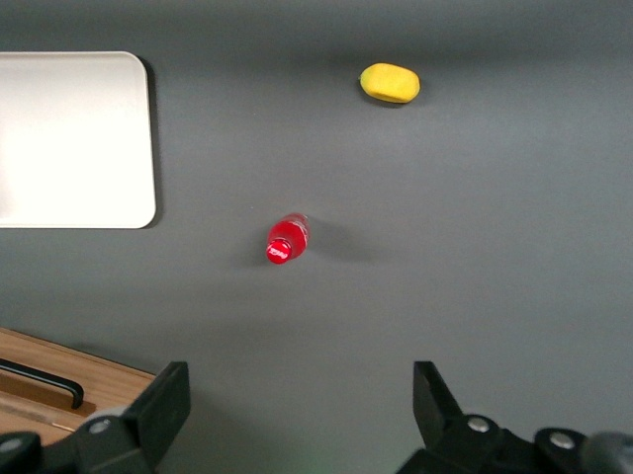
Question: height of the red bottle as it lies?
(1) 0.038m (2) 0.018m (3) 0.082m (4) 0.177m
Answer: (4) 0.177m

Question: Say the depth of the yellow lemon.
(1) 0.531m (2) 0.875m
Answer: (1) 0.531m

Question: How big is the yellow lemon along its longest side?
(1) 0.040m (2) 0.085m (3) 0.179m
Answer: (2) 0.085m

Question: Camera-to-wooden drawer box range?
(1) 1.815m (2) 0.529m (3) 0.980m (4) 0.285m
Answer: (2) 0.529m

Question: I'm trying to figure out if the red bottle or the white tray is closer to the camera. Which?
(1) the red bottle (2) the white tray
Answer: (1) the red bottle

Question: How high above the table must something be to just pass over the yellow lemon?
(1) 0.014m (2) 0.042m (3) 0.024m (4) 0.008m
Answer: (2) 0.042m

